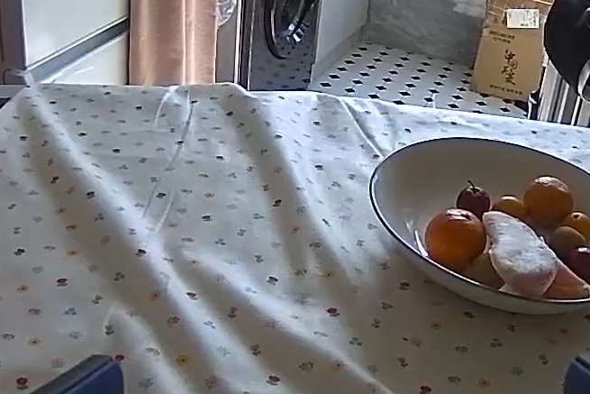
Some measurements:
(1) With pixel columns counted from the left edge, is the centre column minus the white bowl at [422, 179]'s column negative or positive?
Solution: negative
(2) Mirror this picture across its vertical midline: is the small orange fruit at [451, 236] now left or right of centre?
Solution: left
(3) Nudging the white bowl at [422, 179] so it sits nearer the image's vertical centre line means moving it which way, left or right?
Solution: left
